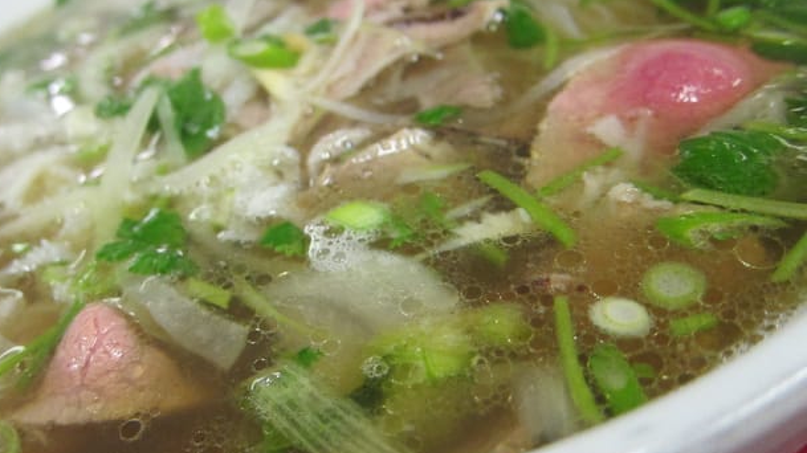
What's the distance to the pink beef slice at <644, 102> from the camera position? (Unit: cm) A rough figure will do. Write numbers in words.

twenty-four centimetres

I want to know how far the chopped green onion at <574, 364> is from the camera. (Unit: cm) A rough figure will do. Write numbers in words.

nineteen centimetres

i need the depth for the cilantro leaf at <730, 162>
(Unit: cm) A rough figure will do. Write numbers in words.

twenty-two centimetres

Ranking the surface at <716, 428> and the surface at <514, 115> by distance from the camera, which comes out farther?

the surface at <514, 115>

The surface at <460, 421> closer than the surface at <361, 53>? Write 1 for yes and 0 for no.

1

